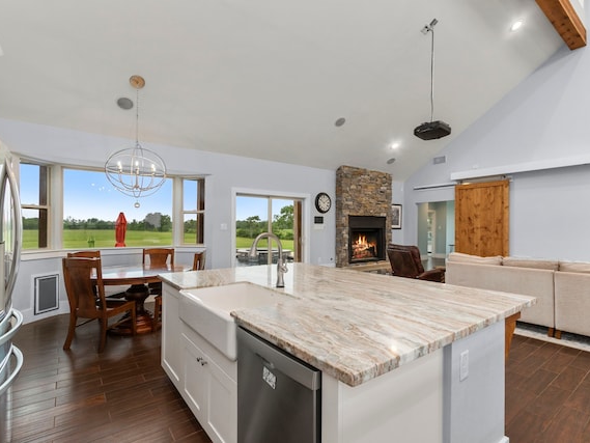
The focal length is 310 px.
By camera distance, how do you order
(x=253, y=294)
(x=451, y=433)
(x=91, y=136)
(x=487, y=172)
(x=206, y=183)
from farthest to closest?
(x=487, y=172), (x=206, y=183), (x=91, y=136), (x=253, y=294), (x=451, y=433)

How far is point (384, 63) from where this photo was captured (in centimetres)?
462

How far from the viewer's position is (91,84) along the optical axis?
3.73 metres

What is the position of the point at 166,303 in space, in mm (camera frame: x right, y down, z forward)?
(-1039, 664, 2511)

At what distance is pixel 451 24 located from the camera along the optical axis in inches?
171

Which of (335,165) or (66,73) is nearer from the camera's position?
(66,73)

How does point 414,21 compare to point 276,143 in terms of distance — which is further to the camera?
point 276,143

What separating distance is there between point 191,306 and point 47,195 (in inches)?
166

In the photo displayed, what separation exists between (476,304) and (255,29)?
3.61 metres

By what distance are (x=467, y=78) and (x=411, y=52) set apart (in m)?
1.66

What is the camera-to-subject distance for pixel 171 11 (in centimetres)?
314

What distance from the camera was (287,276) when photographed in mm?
2499

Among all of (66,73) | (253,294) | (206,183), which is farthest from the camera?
(206,183)

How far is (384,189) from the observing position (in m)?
7.86

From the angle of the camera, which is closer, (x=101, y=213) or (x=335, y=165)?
(x=101, y=213)

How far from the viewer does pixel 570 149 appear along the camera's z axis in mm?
5610

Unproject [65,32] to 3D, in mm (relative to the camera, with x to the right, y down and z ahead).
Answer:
(-2286, -1887, 3122)

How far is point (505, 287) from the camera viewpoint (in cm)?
376

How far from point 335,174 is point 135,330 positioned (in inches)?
203

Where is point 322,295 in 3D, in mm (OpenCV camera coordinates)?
(167, 433, 1797)

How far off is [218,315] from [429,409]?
1024 millimetres

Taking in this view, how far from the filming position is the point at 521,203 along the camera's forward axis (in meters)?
6.23

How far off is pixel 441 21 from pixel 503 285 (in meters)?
3.68
